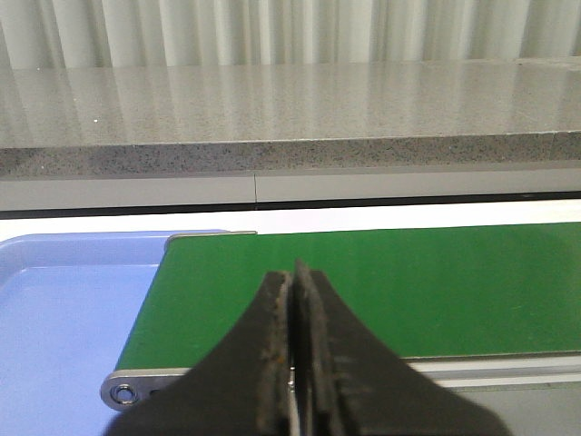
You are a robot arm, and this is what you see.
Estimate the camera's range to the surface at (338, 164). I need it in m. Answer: 0.566m
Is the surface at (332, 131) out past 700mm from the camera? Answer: no
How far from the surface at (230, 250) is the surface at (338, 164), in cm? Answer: 24.1cm
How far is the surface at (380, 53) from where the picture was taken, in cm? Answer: 103.9cm
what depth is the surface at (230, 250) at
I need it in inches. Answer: 14.5in
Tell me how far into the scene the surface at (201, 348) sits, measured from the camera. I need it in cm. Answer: 27.0cm
